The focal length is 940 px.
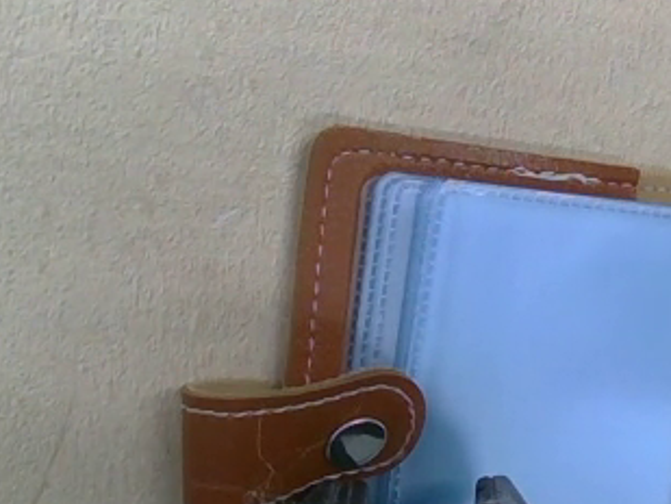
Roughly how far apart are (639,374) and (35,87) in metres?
0.105

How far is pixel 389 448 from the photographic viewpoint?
0.470 feet

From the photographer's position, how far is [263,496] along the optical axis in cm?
14.0

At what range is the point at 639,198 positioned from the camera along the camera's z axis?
16.1cm

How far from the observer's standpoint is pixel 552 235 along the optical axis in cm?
15.1

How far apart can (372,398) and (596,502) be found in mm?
50

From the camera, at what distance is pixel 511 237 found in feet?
0.491

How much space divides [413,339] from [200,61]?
0.052 m

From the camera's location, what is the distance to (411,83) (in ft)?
0.489

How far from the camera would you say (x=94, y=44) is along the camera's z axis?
137mm

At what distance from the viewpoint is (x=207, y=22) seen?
14.0 centimetres

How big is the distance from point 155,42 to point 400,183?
0.040 m

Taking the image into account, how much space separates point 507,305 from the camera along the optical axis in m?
0.151

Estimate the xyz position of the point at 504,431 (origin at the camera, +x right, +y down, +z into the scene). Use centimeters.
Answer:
(2.9, 3.0, 15.3)

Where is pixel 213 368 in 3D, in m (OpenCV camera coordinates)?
(-0.018, 0.018, 0.147)

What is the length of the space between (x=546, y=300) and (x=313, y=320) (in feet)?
0.127

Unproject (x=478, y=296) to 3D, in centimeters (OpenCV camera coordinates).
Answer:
(2.3, 0.7, 15.0)
